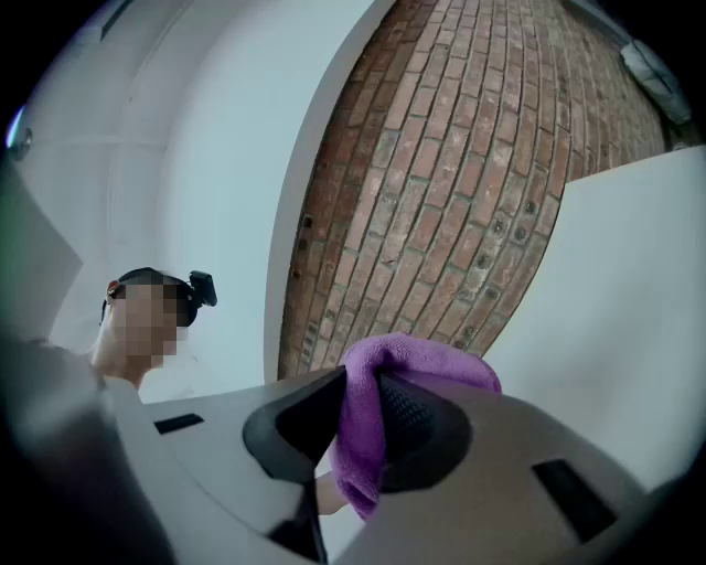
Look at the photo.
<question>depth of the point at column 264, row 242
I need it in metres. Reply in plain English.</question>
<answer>The depth of the point at column 264, row 242 is 0.415 m.</answer>
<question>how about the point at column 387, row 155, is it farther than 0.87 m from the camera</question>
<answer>No</answer>
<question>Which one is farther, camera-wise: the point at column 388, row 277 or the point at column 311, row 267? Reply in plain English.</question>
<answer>Given the point at column 388, row 277 and the point at column 311, row 267, the farther one from the lens is the point at column 311, row 267.</answer>
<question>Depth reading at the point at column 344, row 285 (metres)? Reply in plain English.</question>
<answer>The estimated depth of the point at column 344, row 285 from the camera is 0.530 m.</answer>
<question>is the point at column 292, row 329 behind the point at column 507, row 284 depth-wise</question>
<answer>Yes</answer>
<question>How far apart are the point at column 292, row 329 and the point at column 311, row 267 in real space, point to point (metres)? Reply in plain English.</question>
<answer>The straight-line distance between the point at column 292, row 329 and the point at column 311, row 267 is 0.302 m.</answer>
